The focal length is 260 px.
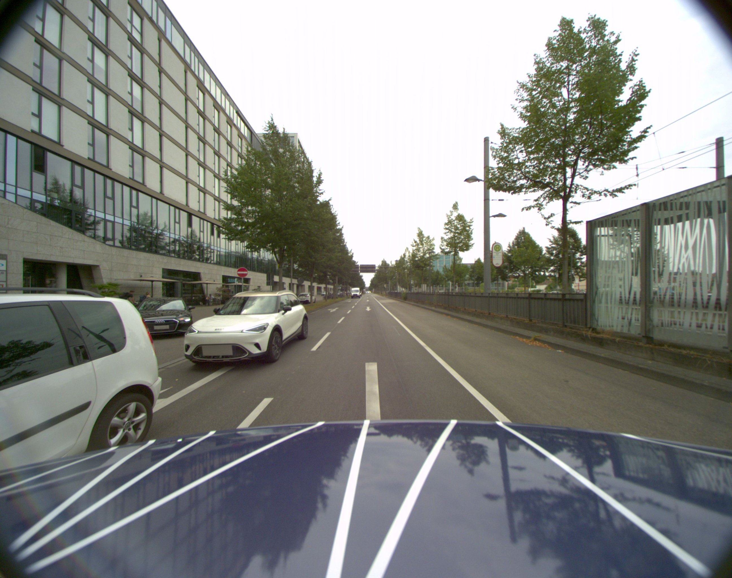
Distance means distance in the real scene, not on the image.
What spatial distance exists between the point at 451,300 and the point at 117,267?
2454cm

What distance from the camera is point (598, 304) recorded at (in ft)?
19.7

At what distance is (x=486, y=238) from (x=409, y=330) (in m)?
6.03

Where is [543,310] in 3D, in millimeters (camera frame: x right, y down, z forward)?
(5325, 562, 7787)

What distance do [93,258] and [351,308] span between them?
19.0 metres

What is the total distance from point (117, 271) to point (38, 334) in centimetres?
2384

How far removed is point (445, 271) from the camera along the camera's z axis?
186 ft

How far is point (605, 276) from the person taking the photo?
19.0ft

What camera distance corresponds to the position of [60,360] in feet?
6.93

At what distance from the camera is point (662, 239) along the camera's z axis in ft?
15.1

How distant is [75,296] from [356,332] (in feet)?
72.7

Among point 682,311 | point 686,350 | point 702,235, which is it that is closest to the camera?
point 702,235

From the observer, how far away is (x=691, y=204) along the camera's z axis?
424 cm

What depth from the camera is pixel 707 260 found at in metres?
3.97

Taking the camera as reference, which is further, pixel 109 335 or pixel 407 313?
pixel 407 313

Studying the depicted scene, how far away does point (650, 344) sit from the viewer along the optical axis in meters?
4.82

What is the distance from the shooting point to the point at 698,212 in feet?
16.0

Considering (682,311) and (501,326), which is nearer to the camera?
(682,311)

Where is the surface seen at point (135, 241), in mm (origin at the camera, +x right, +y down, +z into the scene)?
(-19569, -4227, 21649)

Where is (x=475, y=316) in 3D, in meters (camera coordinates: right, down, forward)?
(5.15, 1.16, 12.26)

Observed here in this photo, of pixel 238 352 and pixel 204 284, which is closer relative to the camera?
pixel 238 352

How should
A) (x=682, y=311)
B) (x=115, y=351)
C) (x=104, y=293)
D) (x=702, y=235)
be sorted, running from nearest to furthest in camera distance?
1. (x=115, y=351)
2. (x=702, y=235)
3. (x=682, y=311)
4. (x=104, y=293)

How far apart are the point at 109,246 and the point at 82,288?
11.3ft
